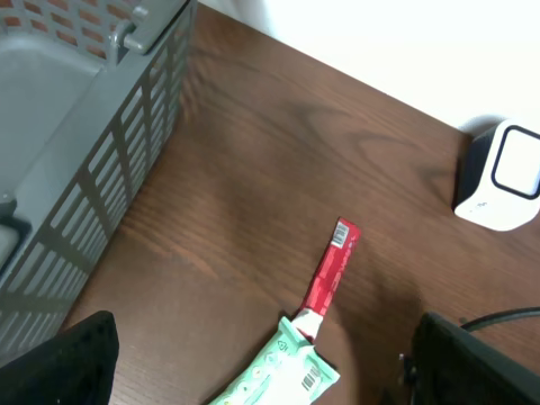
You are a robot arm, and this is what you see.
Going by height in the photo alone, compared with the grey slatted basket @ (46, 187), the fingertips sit lower.
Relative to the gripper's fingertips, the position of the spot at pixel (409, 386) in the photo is lower.
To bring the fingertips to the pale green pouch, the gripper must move 24 mm right, 248 mm down and 181 mm forward.
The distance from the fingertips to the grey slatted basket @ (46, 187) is 100 mm.
